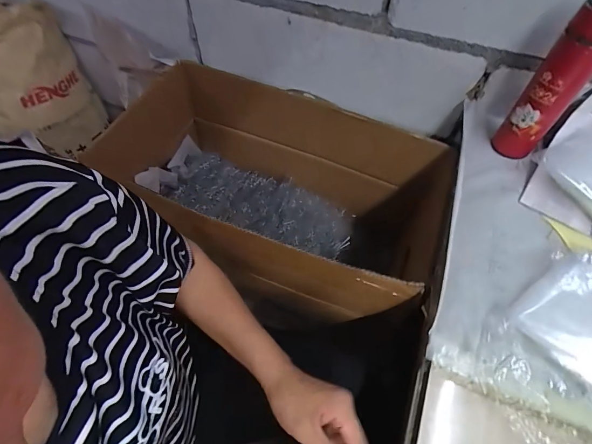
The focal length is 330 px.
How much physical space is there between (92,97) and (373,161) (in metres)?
0.838

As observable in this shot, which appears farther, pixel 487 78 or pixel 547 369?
pixel 487 78

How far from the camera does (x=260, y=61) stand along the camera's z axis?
0.849 metres

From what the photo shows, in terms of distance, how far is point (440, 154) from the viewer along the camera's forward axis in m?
0.663

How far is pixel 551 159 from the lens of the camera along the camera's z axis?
52.8 cm

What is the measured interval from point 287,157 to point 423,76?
0.351 meters

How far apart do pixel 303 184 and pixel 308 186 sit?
0.059 feet

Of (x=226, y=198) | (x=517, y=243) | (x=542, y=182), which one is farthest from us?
(x=226, y=198)

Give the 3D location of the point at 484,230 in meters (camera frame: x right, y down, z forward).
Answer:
(0.283, 0.013, 0.499)

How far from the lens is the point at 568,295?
42.7 cm

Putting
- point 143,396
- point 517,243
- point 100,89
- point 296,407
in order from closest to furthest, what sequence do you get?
point 143,396 < point 296,407 < point 517,243 < point 100,89

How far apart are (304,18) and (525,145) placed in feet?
1.520

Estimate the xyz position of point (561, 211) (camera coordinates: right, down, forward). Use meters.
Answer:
(0.412, -0.016, 0.516)

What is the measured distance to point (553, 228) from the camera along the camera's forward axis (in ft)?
1.644

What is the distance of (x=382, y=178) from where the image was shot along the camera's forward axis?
0.780 m

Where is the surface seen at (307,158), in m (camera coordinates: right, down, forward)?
(0.027, -0.156, 0.813)

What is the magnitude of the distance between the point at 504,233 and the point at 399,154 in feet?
0.927

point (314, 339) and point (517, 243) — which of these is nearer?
point (517, 243)

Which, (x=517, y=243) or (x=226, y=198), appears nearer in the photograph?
(x=517, y=243)

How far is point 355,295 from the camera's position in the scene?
1.766 feet

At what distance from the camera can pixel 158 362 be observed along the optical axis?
312mm

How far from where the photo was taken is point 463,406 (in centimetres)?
37.5

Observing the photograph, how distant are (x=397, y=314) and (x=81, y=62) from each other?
3.568 feet
